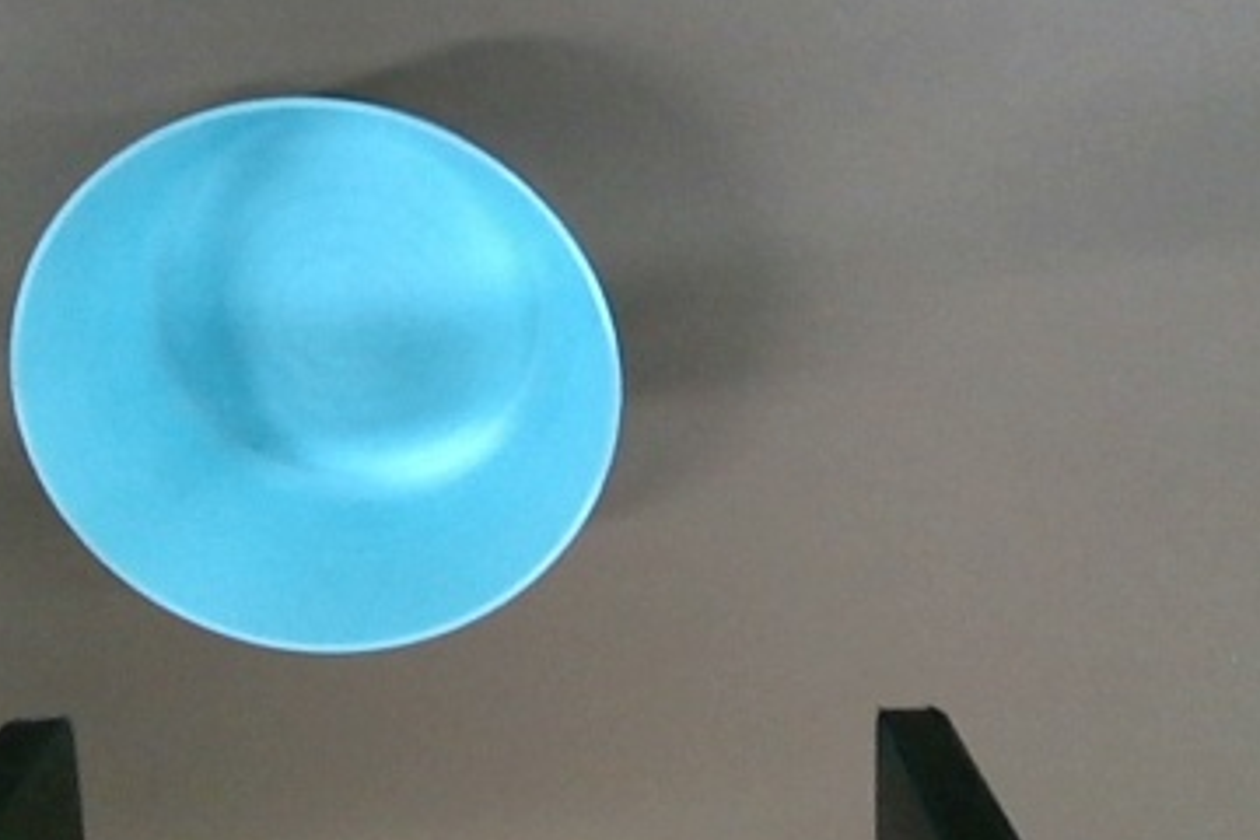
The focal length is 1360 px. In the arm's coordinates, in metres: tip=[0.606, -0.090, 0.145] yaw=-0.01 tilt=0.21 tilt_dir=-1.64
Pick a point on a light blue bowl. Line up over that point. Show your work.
Light blue bowl: at (316, 365)
Where the gripper would land: (522, 293)
Offset right in the picture ≈ -0.049 m
Offset up in the picture ≈ -0.018 m
Picture right, in the arm's axes = (cos(yaw), sin(yaw)) = (cos(-0.01), sin(-0.01)) = (1.000, -0.010)
Picture up, in the arm's axes = (-sin(yaw), cos(yaw)) = (0.010, 1.000)
Move = offset right · picture right + offset up · picture up = -0.049 · (1.000, -0.010) + (-0.018) · (0.010, 1.000) = (-0.049, -0.018) m
Target = tip + move = (0.606, -0.090) + (-0.049, -0.018) = (0.557, -0.108) m
Distance to move = √((-0.049)² + (-0.018)²) = 0.052 m
Already lined up (within 0.02 m)? 0.052 ≥ 0.02, so no
